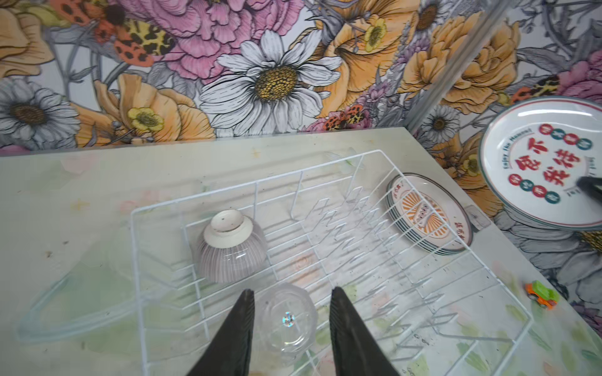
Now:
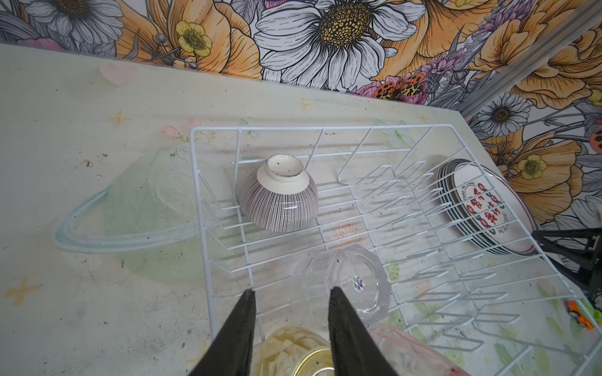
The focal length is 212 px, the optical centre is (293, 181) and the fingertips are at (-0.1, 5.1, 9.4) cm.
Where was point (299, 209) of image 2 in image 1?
[245, 257]
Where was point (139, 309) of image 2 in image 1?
out of view
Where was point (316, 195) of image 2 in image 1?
[261, 240]
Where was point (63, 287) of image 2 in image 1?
out of view
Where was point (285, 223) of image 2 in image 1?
[233, 273]
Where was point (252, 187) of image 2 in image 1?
[200, 246]
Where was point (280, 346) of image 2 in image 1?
out of view
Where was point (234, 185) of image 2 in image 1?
[189, 245]
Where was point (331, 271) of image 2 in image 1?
[261, 313]
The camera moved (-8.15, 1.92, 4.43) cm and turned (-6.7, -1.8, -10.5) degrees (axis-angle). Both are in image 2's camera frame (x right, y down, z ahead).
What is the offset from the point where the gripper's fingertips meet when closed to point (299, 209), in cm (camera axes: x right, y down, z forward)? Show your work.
Same point in image 1: (245, 257)
Lens distortion: small
Corrected for the turn = (245, 257) rotated by (6.7, 1.8, 10.5) degrees = (243, 221)
Shift in x = 243 - 299 = -56 px
Pixels from centre = 243 - 293 = -50 px
Depth = (focal length · move right - pixels from centre · move ahead) / shift = (212 · (-8.15) - (-50) · 4.43) / (-56) = (-1727.8 - (-221.5)) / (-56) = -1506.3 / (-56) = 26.9 cm
Right of the camera ≈ 0.8 cm
Down from the camera ≈ 3.4 cm
From the fingertips = (right, down, depth) - fingertips = (0.8, 3.4, 26.9) - (-0.1, 5.1, 9.4) = (0.9, -1.7, 17.5) cm
Would closing now pinch that exact spot? no
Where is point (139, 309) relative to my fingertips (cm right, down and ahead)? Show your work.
Same point in image 1: out of view, so can't triangulate
Depth by eye ≈ 22.5 cm
Right of the camera ≈ -16.3 cm
Down from the camera ≈ 12.8 cm
From the fingertips = (right, down, depth) - fingertips = (-16.3, 12.8, 22.5) - (-0.1, 5.1, 9.4) = (-16.2, 7.7, 13.1) cm
Would closing now pinch that exact spot? no
